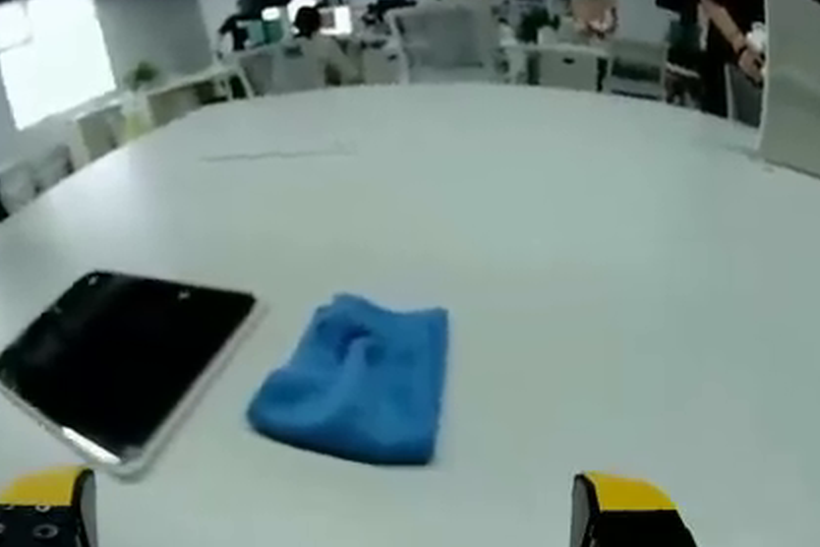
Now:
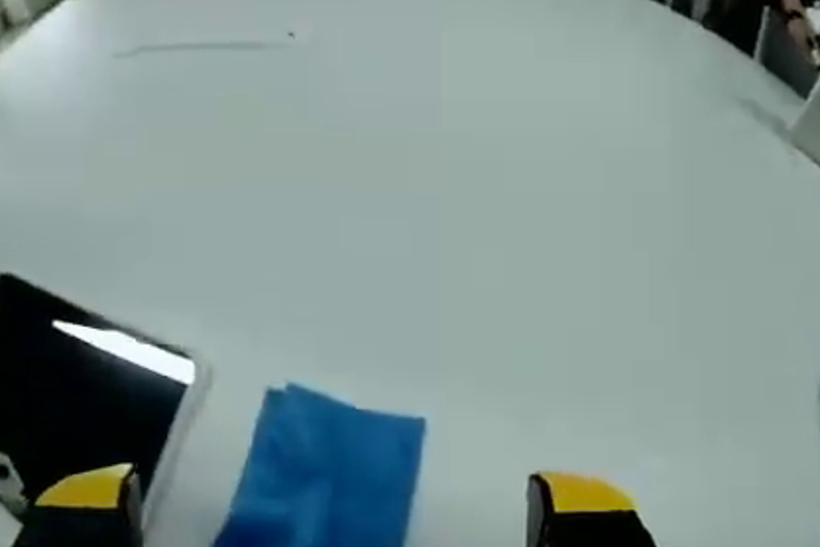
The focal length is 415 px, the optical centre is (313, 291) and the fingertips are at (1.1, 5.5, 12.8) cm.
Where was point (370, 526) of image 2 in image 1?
[406, 386]
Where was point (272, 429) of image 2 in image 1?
[319, 320]
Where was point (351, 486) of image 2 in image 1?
[386, 358]
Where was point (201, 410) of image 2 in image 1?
[254, 332]
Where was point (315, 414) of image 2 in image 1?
[357, 309]
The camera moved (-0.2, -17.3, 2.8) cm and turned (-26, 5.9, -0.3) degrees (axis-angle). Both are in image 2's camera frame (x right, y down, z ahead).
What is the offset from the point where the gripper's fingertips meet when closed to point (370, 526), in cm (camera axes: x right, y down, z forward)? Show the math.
Match in image 1: (406, 386)
Lens distortion: too large to triangulate
Estimated depth: about 18.7 cm
Right of the camera: about 2.9 cm
Down from the camera: about 12.0 cm
Offset = (right, down, depth) - fingertips = (2.9, 12.0, 18.7) - (1.1, 5.5, 12.8) = (1.8, 6.5, 5.9) cm
Would the fingertips close on that exact spot? no
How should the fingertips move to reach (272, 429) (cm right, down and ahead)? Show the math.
Match in image 1: (319, 320)
Lens distortion: small
Corrected for the turn = (319, 320) rotated by (26, -5.9, 0.3) degrees = (275, 123)
Parallax in y = 123 - 429 = -306 px
Pixels from centre = 123 - 291 = -168 px
Depth = (focal length * move down - pixels from centre * move ahead) / parallax = (415 * (-17.3) - (-168) * 2.8) / (-306) = (-7179.5 - (-470.4)) / (-306) = -6709.1 / (-306) = 21.9 cm
Right of the camera: about -2.3 cm
Down from the camera: about 7.6 cm
Offset = (right, down, depth) - fingertips = (-2.3, 7.6, 21.9) - (1.1, 5.5, 12.8) = (-3.4, 2.1, 9.1) cm
Would the fingertips close on that exact spot? no
